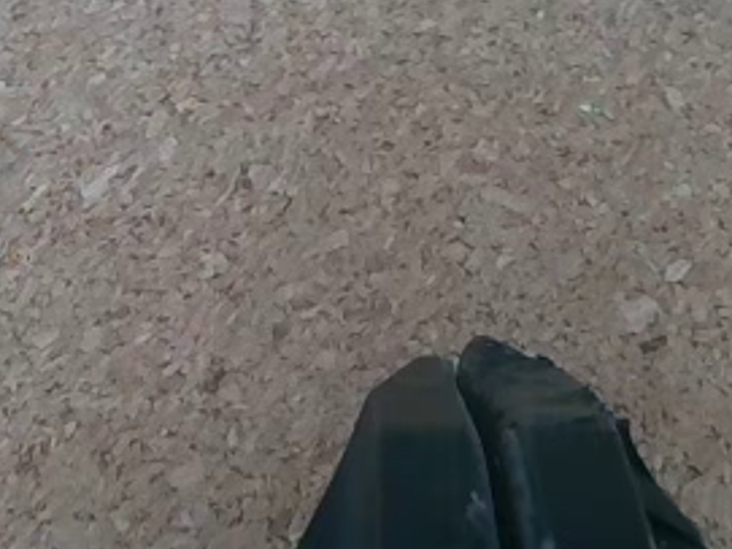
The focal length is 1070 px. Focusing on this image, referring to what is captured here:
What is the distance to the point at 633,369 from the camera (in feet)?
0.35

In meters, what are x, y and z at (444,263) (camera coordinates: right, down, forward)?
(0.008, -0.001, 0.115)

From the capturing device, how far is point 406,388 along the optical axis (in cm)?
9.3

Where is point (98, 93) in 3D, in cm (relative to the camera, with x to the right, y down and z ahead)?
(-3.3, -2.2, 13.1)

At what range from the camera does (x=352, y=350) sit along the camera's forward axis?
0.11 m

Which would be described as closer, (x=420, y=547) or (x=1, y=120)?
(x=420, y=547)

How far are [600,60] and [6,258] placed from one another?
0.07 metres

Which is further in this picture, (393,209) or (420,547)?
(393,209)

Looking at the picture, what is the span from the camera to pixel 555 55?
13.1 centimetres

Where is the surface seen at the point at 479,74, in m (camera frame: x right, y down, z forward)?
(0.014, -0.024, 0.130)

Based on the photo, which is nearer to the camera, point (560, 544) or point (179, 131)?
point (560, 544)

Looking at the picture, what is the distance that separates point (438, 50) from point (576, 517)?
0.08 m

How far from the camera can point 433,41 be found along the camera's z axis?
0.436 feet

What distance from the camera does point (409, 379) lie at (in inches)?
3.75

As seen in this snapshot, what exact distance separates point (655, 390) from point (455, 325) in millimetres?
21

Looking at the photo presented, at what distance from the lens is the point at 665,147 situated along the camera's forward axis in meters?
0.12

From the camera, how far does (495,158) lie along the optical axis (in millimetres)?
123

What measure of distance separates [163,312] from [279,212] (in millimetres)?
17

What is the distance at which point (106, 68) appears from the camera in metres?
0.13

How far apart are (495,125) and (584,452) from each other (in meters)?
0.06

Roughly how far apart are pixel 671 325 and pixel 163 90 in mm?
66
